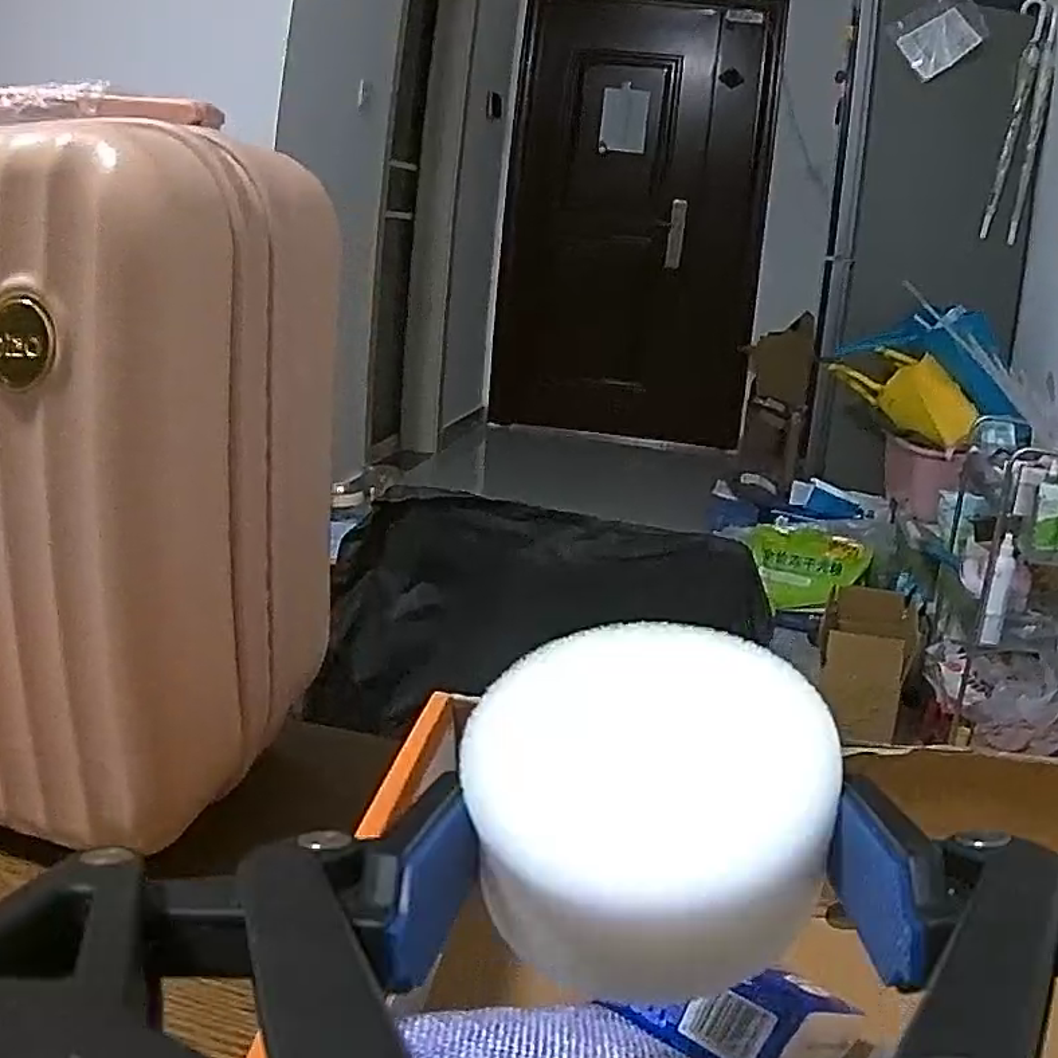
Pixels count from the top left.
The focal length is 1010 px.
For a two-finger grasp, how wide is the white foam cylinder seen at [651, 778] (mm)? 51 mm
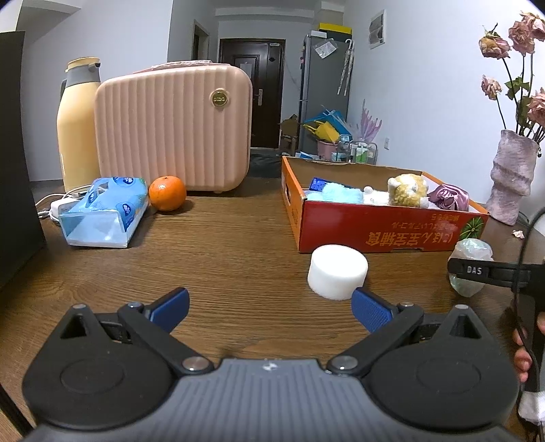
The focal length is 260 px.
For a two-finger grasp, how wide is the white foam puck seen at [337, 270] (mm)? 56 mm
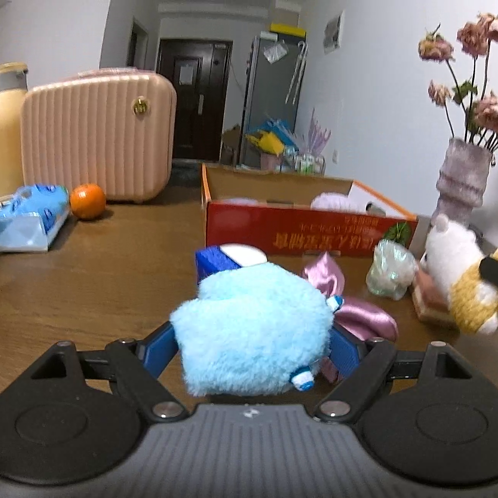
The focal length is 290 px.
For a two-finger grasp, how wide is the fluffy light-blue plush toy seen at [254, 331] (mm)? 75 mm
